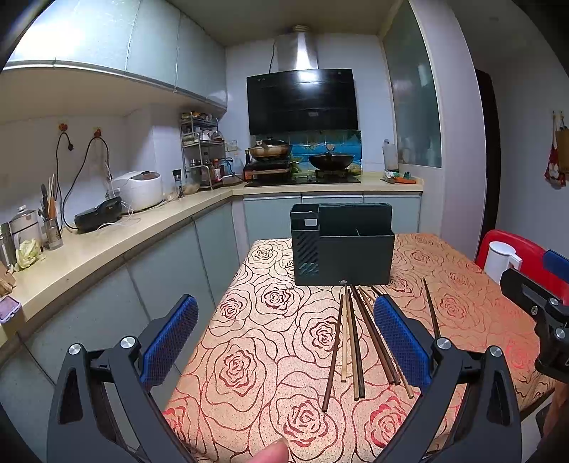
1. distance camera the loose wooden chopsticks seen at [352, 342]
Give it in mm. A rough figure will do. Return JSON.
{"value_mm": 291}
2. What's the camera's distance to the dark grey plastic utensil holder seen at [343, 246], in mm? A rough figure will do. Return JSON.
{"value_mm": 417}
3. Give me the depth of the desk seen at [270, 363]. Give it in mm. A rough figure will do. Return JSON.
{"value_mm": 274}
